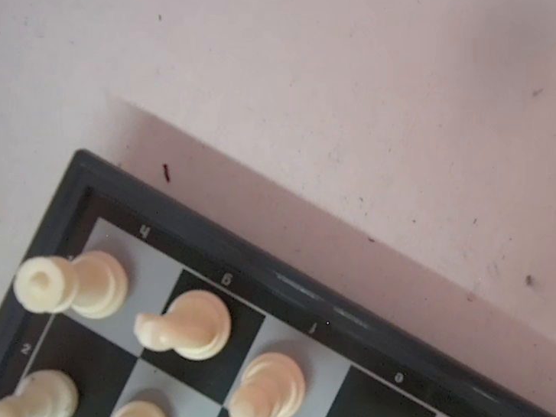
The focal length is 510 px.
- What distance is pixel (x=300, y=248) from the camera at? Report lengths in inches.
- I'd say 6.6in.
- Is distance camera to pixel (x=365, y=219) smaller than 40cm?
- Yes.
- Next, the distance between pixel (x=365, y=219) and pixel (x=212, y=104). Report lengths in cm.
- Around 6.1cm, point to point.
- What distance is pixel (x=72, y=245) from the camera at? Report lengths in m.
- It's roughly 0.162m from the lens.
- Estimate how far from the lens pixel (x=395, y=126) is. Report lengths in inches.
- Its depth is about 6.5in.
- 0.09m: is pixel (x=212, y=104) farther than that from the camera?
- Yes.
